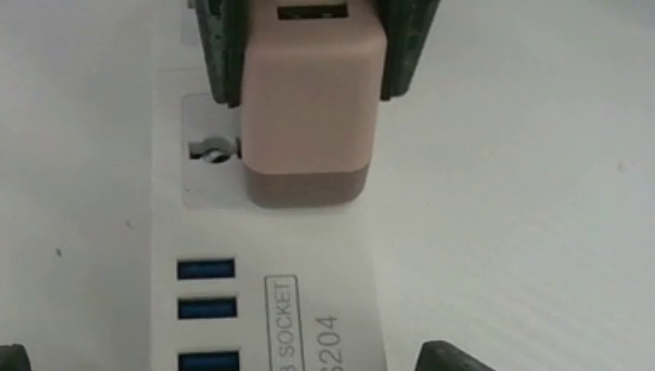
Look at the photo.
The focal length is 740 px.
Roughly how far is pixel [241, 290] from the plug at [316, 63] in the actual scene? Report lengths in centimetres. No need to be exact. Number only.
5
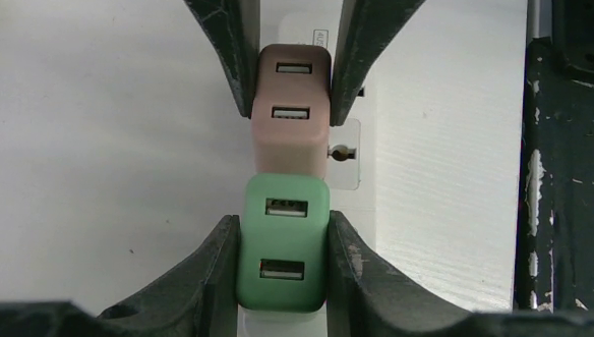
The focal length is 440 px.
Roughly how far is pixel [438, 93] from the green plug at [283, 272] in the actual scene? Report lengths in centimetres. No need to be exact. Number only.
16
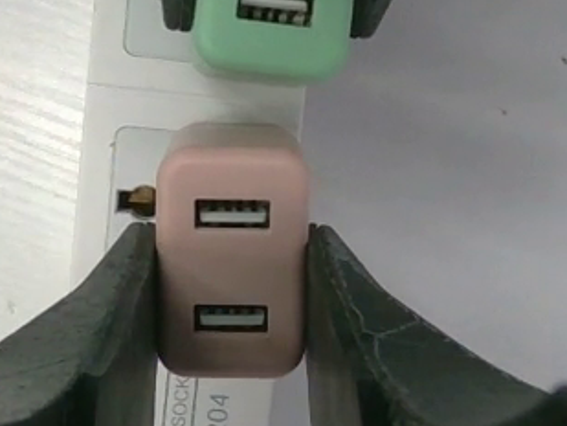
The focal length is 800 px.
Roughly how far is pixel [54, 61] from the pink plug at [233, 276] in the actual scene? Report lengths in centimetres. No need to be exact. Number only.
10
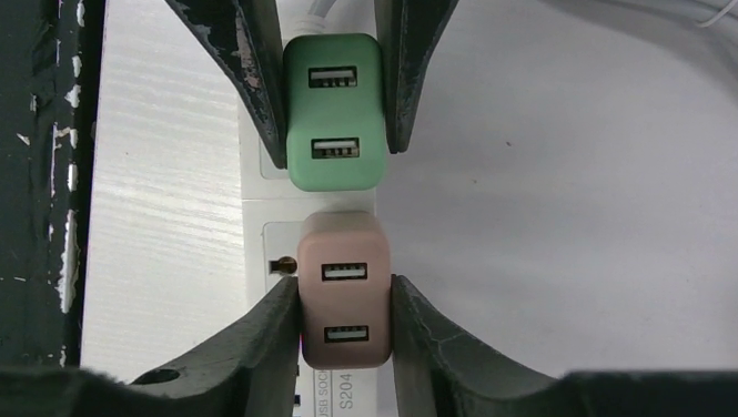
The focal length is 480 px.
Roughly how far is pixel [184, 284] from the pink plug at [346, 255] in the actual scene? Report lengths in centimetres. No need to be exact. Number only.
11
